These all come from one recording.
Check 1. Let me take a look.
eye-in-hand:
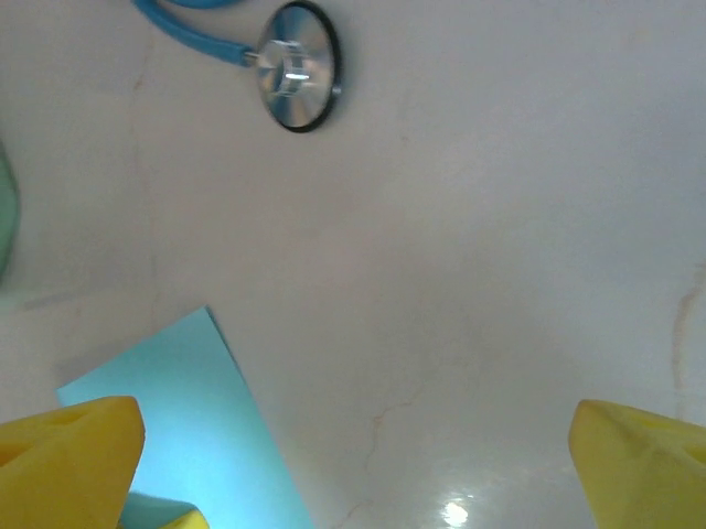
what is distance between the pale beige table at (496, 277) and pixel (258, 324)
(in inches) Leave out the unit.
4.9
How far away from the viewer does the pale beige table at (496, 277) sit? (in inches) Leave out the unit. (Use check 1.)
5.6
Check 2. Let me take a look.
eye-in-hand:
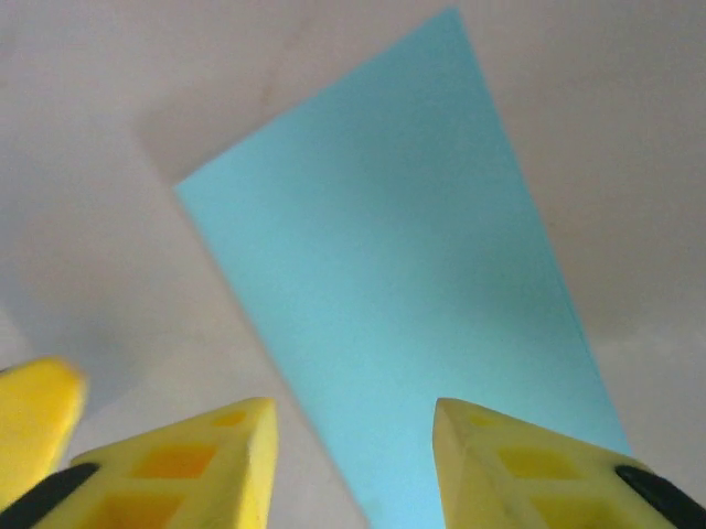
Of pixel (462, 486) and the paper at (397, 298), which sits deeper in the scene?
paper at (397, 298)
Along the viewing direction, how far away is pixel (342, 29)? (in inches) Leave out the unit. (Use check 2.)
3.8
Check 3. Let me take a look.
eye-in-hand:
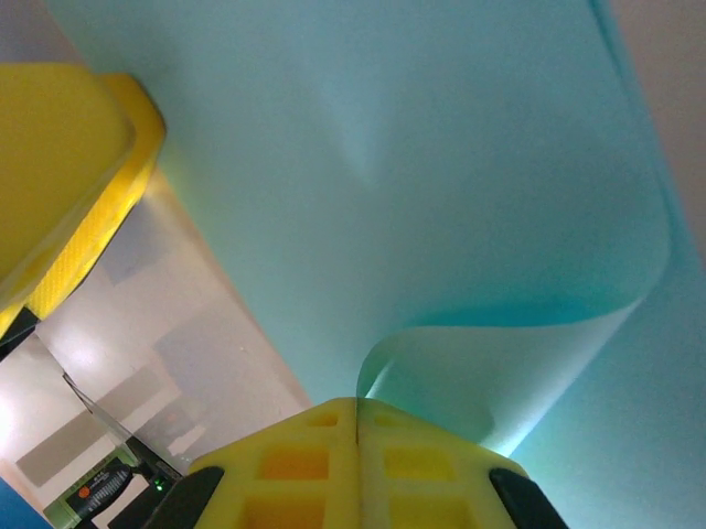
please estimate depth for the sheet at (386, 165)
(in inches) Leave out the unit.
2.5
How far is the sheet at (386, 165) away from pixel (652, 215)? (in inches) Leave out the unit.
1.3
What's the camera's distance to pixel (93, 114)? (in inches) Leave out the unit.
2.7
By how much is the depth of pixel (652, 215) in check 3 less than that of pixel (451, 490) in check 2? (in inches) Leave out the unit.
1.3
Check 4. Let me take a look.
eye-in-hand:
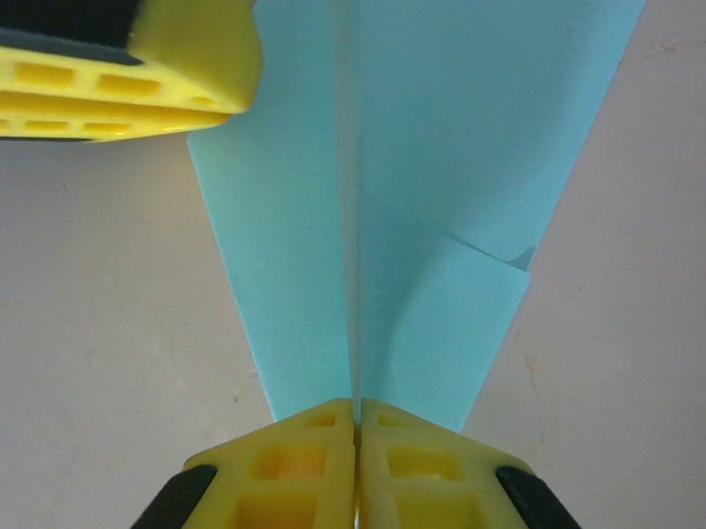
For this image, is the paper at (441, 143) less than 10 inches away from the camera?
Yes
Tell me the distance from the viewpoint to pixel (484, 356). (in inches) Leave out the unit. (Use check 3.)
2.8
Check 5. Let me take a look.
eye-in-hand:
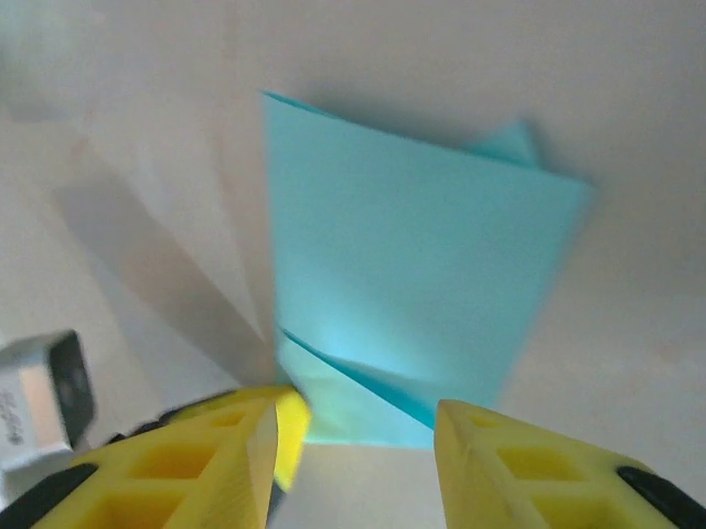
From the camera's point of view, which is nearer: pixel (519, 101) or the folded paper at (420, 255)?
pixel (519, 101)
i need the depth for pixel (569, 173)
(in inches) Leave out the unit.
4.1
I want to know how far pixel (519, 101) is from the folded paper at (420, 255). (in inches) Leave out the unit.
2.1
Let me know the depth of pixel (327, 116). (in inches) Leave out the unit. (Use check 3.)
2.6
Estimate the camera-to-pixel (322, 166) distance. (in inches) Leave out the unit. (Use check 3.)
2.9
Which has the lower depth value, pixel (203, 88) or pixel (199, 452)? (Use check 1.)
pixel (203, 88)
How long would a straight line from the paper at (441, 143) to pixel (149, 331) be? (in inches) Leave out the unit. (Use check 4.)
3.7
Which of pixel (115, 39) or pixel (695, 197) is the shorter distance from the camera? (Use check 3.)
pixel (695, 197)
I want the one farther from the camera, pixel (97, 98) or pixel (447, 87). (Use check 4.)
pixel (447, 87)
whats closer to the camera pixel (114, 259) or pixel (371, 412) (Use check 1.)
pixel (371, 412)
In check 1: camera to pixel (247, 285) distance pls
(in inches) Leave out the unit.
8.5
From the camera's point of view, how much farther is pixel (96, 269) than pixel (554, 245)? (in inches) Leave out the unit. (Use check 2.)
3.6
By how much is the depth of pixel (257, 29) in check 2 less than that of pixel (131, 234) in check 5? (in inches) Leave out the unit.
6.1
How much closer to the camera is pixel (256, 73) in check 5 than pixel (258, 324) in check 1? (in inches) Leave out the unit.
2.6
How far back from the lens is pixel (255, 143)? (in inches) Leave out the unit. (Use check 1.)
7.5
